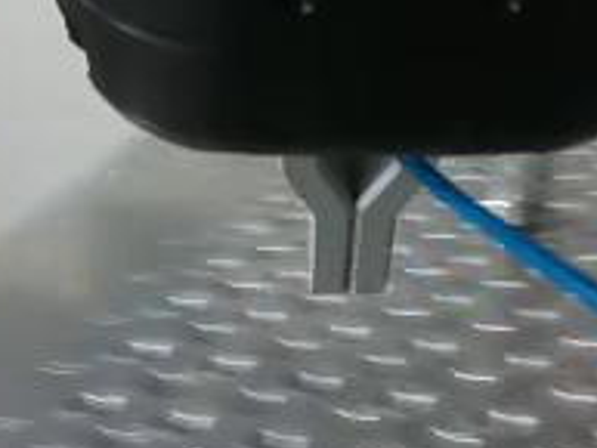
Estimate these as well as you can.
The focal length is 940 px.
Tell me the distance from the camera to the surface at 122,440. Approximately 18.1 centimetres.
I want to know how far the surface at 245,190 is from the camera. Approximately 28.1 centimetres.
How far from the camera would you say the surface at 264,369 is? Approximately 20.1 centimetres.
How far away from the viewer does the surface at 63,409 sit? Approximately 18.9 centimetres.
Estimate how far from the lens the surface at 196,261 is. Approximately 24.3 centimetres.
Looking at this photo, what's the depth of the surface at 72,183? Approximately 28.5 centimetres.
